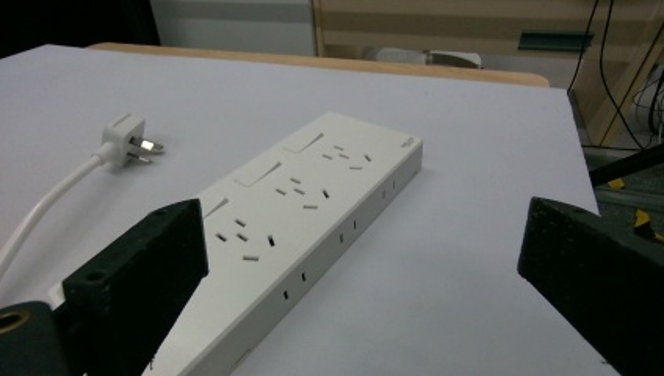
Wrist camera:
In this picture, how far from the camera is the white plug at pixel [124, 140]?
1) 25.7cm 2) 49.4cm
1
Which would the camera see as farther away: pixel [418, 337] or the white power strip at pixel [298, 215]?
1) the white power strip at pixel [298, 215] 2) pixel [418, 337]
1
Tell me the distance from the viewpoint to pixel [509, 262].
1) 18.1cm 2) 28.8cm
1
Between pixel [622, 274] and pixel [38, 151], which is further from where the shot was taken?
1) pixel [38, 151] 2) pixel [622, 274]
1
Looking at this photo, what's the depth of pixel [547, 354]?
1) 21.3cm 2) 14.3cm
2
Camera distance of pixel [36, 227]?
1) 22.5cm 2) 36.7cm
1
